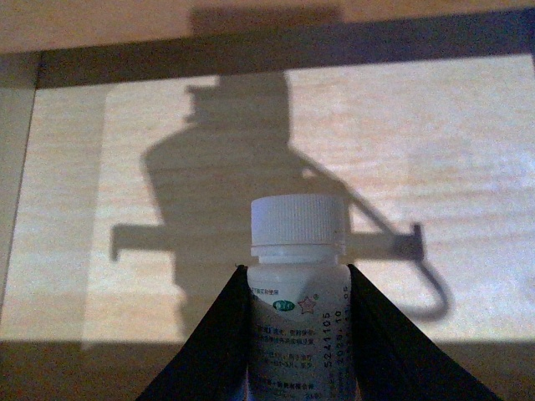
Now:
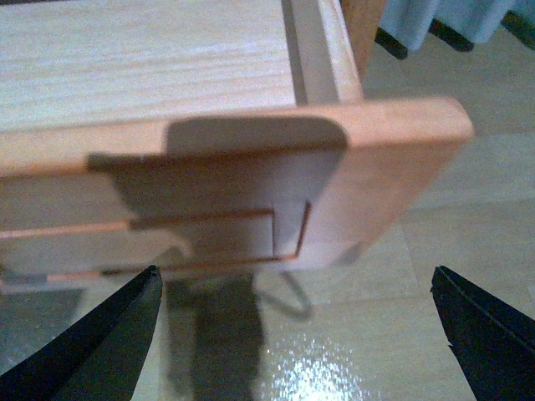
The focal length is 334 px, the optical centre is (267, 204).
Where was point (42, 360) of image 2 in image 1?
on the gripper
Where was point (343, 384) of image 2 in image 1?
out of view
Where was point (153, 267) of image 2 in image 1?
on the gripper
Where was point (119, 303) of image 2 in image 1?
on the gripper
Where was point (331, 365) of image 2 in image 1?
out of view
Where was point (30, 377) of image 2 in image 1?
on the gripper
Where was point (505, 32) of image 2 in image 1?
out of view
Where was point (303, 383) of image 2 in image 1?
out of view
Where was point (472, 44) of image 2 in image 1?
out of view
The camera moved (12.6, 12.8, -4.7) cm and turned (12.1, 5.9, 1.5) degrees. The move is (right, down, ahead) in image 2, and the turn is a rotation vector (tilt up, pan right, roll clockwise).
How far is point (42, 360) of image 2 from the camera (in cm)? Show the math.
Match in image 1: it moves with the camera, so can't triangulate
Depth ≈ 6.4 cm
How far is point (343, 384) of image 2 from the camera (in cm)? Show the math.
Match in image 1: out of view, so can't triangulate
Depth ≈ 42.5 cm
